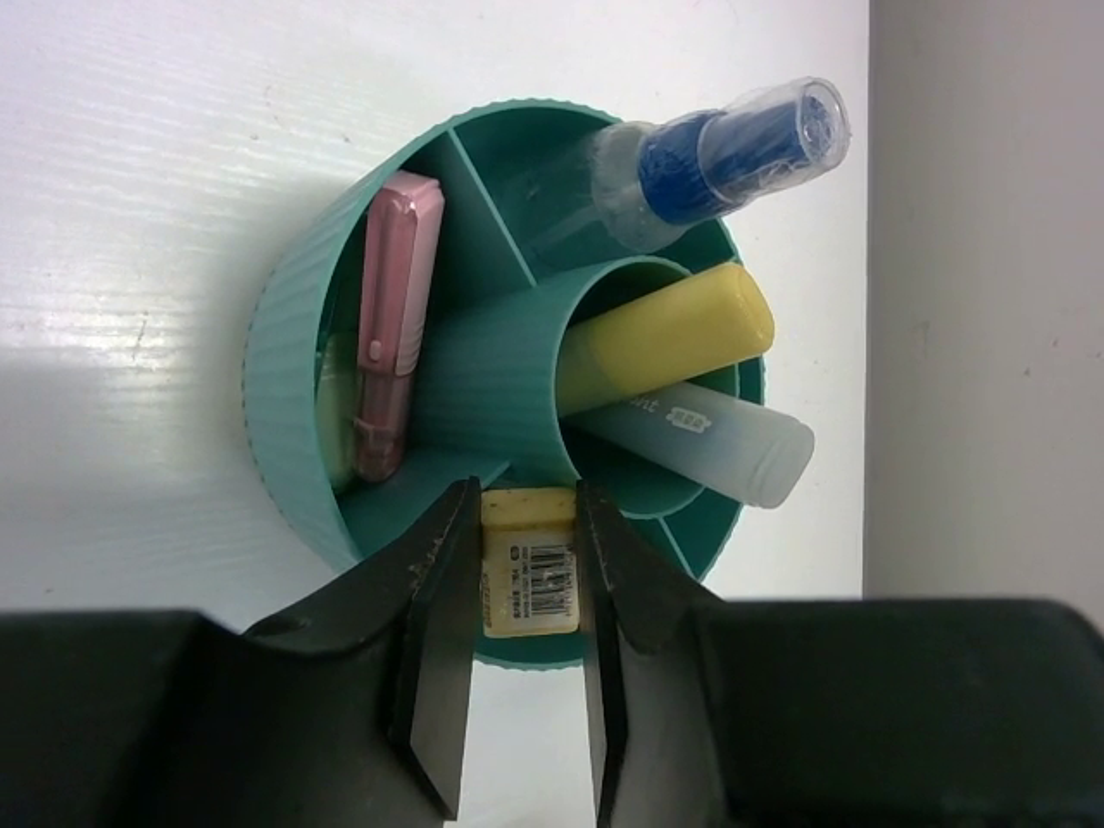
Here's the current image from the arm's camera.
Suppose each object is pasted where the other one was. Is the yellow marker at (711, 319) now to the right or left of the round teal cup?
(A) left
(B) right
A
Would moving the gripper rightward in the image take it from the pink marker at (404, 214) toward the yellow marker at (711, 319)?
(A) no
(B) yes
B
